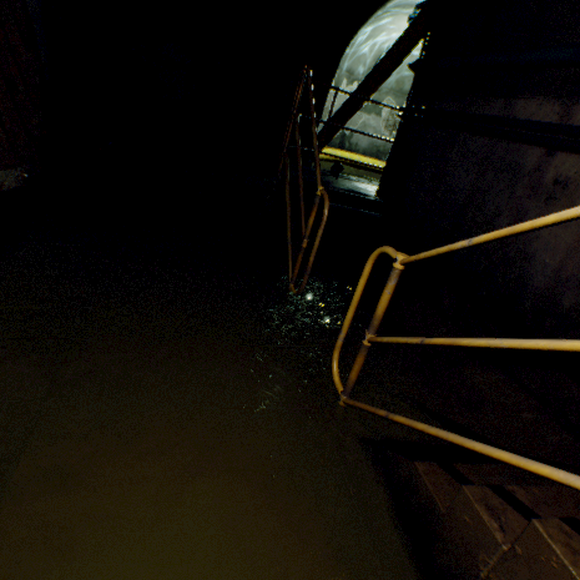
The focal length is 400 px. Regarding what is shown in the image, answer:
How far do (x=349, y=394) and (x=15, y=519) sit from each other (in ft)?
5.79

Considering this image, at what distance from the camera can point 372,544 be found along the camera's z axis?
1.97m

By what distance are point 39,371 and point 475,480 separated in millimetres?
2295

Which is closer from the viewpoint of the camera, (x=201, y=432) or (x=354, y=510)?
(x=354, y=510)

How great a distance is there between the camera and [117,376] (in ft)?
8.21

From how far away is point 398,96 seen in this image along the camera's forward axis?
14276mm

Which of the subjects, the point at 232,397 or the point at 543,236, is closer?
the point at 232,397

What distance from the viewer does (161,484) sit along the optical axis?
1938 mm

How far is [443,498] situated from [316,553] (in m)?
0.64

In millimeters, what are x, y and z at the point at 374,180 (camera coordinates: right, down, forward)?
(3130, -4096, 14859)

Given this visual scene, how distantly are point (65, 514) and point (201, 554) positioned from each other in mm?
602

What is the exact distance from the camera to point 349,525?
2029 mm

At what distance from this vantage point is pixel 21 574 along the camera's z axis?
4.82ft

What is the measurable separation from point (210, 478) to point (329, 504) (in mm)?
636

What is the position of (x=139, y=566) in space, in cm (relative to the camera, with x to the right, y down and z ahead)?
(-60, 110, 160)

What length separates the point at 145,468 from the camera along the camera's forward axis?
6.53 feet

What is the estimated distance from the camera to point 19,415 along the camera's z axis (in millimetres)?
1904

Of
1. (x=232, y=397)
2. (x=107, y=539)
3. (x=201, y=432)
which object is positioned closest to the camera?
(x=107, y=539)

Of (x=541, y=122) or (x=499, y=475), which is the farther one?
(x=541, y=122)

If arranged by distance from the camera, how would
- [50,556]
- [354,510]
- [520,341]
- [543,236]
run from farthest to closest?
[543,236] > [354,510] > [50,556] > [520,341]

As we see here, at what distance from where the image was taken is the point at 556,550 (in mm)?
1206

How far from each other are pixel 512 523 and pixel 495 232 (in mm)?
1061

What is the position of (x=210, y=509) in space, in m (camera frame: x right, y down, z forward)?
(-0.38, 1.03, 1.90)
